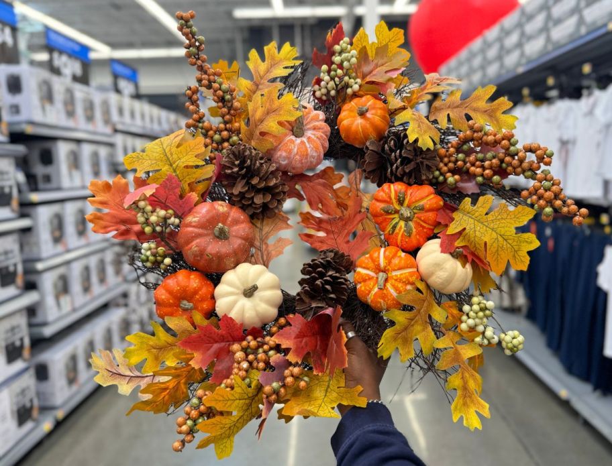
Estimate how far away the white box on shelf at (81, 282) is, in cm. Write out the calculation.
Edge pixels: (79, 259), (84, 303)
Physical size ~ 27.1 cm
Size in the image = sqrt((84 - 79)**2 + (303 - 259)**2) = 44 px
Focal length ~ 440 px
Depth = focal length * physical size / size in the image = 440 * 27.1 / 44 = 271.0 cm
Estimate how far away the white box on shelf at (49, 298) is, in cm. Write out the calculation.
Edge pixels: (47, 270), (51, 321)
Physical size ~ 27.6 cm
Size in the image = sqrt((51 - 47)**2 + (321 - 270)**2) = 51 px
Depth = focal length * physical size / size in the image = 440 * 27.6 / 51 = 238.1 cm
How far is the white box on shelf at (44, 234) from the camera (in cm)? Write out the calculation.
Edge pixels: (44, 203), (44, 258)
Physical size ~ 28.2 cm
Size in the image = 258 - 203 = 55 px
Depth = focal length * physical size / size in the image = 440 * 28.2 / 55 = 225.6 cm
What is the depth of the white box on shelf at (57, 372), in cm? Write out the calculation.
Edge pixels: (61, 340), (61, 405)
Physical size ~ 35.0 cm
Size in the image = 405 - 340 = 65 px
Depth = focal length * physical size / size in the image = 440 * 35.0 / 65 = 236.9 cm
